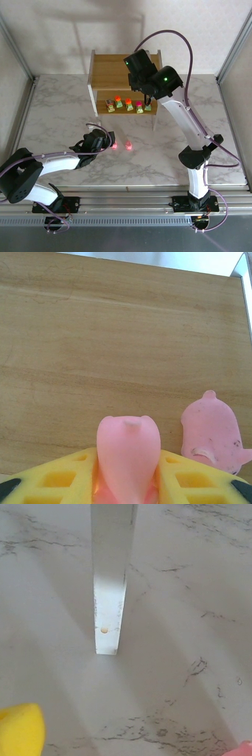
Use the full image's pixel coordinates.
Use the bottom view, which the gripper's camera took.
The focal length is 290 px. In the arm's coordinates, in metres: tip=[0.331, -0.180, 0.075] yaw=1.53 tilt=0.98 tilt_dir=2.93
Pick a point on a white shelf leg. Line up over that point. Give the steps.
White shelf leg: pixel (112, 551)
Going straight down, the gripper lands at: (139, 738)
Error right in the picture ≈ -0.025 m
Error up in the picture ≈ 0.045 m
Picture right, in the arm's axes = (cos(yaw), sin(yaw)) = (cos(1.53), sin(1.53)) = (0.041, 0.999)
Picture up, in the arm's axes = (-sin(yaw), cos(yaw)) = (-0.999, 0.041)
Move = error right × picture right + error up × picture up = -0.025 × (0.041, 0.999) + 0.045 × (-0.999, 0.041) = (-0.046, -0.023) m
Target = tip + move = (0.331, -0.180) + (-0.046, -0.023) = (0.285, -0.203) m
Distance to move = √((-0.046)² + (-0.023)²) = 0.051 m
Lined up to begin with (within 0.02 m)? 0.051 ≥ 0.02, so no
